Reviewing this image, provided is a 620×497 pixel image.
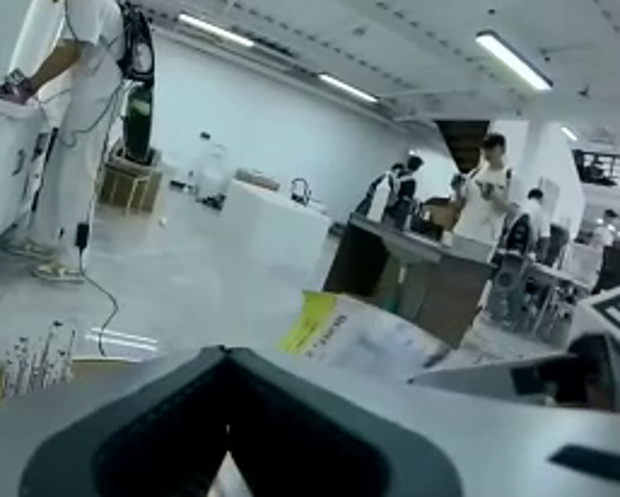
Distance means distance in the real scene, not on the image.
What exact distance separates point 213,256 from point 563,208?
16.366 feet

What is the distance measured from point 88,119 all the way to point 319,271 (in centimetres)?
294.9

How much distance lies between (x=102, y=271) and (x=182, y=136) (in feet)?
9.75

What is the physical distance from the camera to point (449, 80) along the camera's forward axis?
4776mm

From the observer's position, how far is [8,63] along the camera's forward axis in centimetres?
198.1

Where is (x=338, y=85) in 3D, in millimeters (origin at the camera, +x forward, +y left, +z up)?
(4703, -463, 2196)

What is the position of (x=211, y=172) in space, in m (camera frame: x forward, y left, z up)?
(4.578, 1.285, 0.981)

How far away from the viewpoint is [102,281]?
1.81m

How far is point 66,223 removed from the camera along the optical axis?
1.57m

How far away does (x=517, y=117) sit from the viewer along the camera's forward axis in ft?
16.26

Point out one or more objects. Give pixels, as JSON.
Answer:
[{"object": "book", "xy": [358, 329]}]

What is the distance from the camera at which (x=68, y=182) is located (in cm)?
150.0

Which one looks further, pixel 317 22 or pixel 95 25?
pixel 317 22

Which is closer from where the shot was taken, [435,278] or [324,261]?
[435,278]

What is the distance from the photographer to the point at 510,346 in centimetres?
362.0

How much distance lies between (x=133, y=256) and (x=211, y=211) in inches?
98.61

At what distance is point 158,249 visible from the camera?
108.22 inches

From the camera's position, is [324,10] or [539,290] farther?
[539,290]
